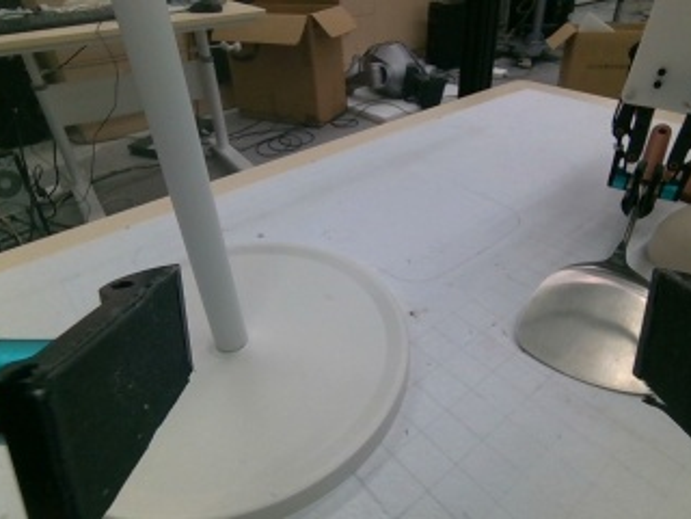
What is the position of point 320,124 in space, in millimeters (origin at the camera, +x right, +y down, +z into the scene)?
(-124, -691, 2404)

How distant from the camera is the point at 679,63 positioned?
0.255 m

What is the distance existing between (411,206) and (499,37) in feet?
11.800

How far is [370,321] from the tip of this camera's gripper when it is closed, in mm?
179

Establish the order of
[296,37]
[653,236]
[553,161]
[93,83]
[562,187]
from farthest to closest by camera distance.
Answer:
[296,37] > [93,83] > [553,161] > [562,187] > [653,236]

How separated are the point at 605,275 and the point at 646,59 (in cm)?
14.0

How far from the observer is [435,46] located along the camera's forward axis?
3.138 m

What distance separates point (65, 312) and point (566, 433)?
324mm

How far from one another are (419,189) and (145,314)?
1.299 feet

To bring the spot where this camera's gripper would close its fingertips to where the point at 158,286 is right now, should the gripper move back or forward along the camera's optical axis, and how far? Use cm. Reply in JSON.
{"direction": "back", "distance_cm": 3.2}

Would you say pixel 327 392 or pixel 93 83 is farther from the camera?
pixel 93 83

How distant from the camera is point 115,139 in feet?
7.863

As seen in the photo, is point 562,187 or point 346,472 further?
point 562,187

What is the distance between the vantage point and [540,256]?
1.151ft

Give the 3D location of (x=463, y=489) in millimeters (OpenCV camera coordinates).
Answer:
(54, 105, 210)

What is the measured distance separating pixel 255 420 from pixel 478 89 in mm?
1491

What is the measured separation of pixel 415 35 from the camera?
3290 millimetres

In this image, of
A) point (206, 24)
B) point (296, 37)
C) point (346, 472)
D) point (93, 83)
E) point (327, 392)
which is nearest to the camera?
point (346, 472)

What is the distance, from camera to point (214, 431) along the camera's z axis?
0.231m

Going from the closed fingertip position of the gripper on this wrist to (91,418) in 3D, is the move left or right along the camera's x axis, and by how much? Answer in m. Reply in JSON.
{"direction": "left", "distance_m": 0.047}

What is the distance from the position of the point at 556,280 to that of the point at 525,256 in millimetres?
33

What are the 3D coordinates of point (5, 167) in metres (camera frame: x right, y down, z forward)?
(-0.980, -0.265, 1.385)

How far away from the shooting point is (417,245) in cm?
37.1

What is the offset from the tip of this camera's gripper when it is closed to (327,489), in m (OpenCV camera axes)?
(-0.023, 0.097, 0.099)

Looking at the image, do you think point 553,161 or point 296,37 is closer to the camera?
point 553,161

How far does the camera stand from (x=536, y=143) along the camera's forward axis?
0.525 meters

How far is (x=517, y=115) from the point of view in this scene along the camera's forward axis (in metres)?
0.608
